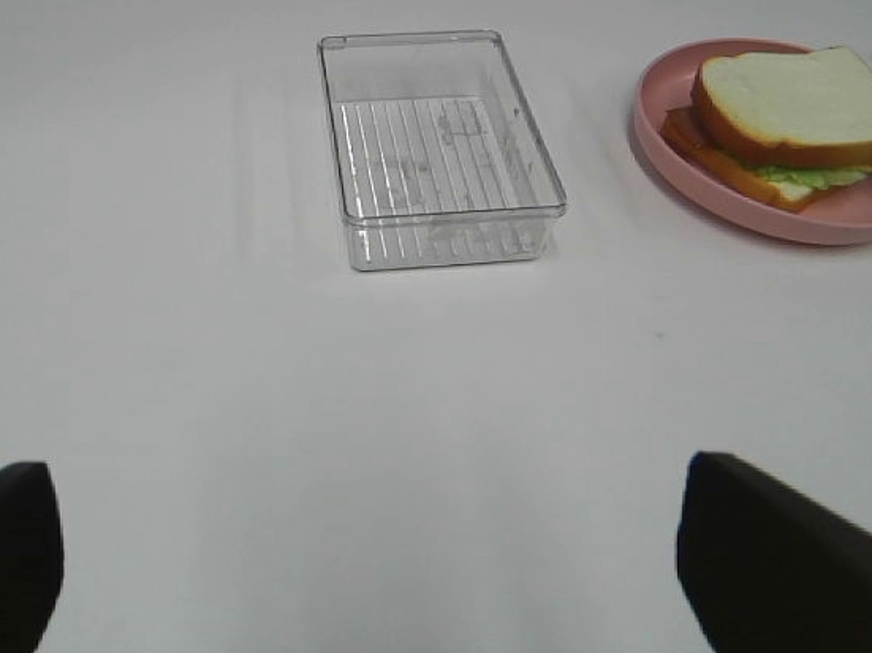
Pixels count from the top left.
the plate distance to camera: 0.538 m
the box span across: 0.142 m
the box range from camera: 0.565 m
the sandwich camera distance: 0.507 m
